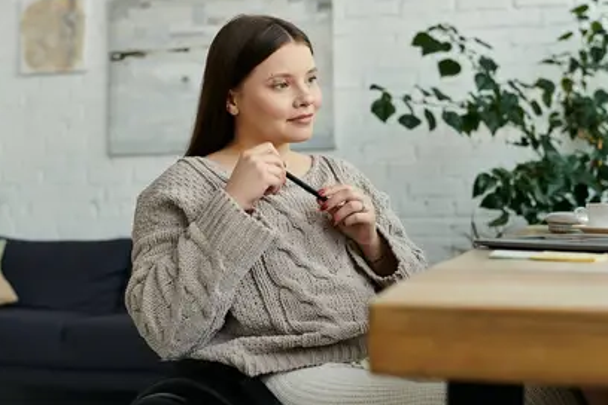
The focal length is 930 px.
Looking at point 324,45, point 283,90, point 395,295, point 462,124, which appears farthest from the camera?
point 324,45

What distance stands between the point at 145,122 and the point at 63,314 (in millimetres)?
959

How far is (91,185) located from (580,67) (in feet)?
7.45

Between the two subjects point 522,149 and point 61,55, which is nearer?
point 522,149

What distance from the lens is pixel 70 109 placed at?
442 centimetres

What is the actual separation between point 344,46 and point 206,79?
235cm

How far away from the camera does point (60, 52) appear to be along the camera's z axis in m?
4.42

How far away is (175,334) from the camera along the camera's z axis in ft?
4.43

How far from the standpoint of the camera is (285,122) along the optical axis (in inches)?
63.6

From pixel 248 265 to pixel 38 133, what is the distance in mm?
3364

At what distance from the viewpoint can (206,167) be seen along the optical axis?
1558 millimetres

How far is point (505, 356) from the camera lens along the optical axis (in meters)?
0.53

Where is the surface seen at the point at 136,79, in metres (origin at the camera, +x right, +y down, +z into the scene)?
(-0.75, -0.55, 4.27)

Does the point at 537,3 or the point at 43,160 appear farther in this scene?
the point at 43,160

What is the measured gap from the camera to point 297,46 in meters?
1.63

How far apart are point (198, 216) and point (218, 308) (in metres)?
0.15

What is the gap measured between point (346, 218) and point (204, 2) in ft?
9.41

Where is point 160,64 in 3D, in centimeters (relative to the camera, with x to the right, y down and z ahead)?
(-64, -61, 421)

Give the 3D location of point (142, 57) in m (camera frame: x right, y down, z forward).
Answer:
(-0.72, -0.65, 4.25)

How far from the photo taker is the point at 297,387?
4.41ft

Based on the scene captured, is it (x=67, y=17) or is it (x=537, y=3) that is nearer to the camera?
(x=537, y=3)

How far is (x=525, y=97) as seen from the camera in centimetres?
338

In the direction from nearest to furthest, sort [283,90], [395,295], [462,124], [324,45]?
[395,295] < [283,90] < [462,124] < [324,45]
